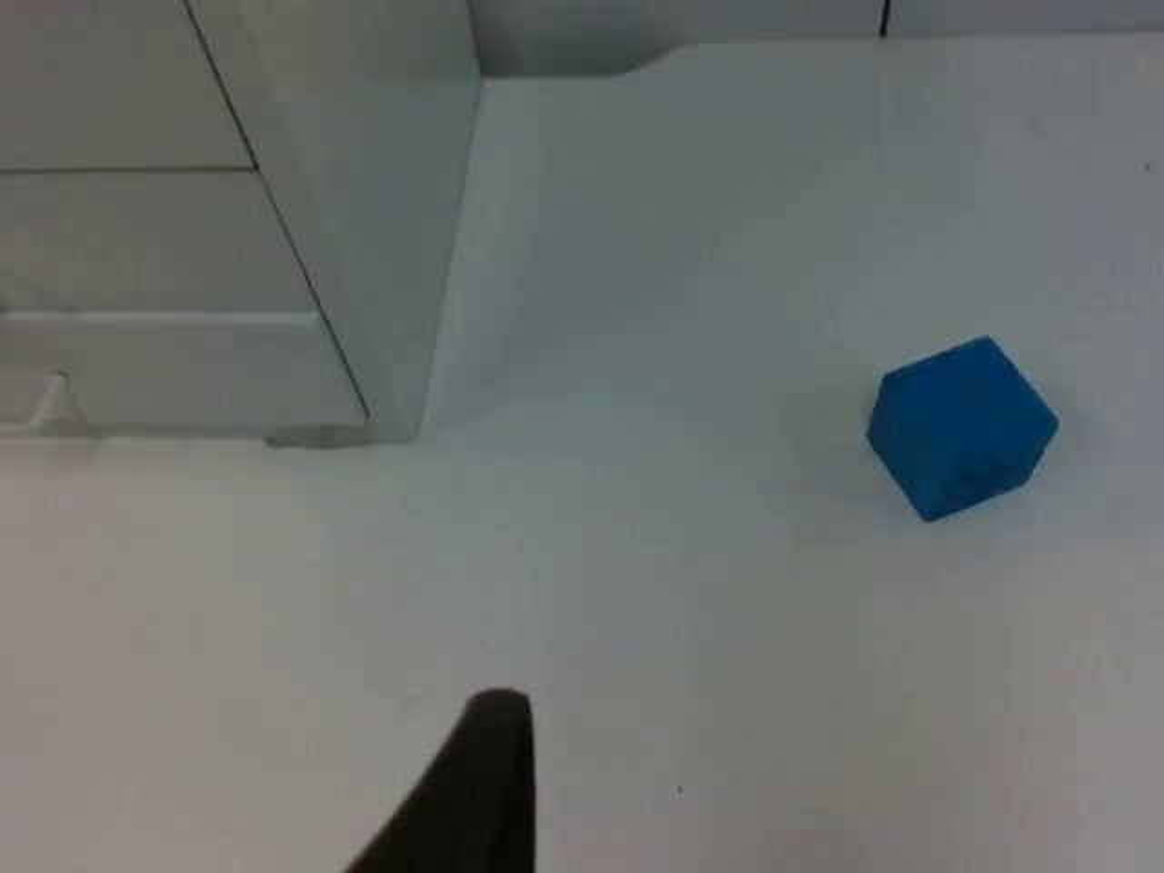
<question>How about the blue block, does it exceed 15 cm across?
(A) No (B) Yes</question>
<answer>A</answer>
<question>From where this photo was taken, how far away is the blue block?
(A) 44.2 cm (B) 87.9 cm</question>
<answer>A</answer>
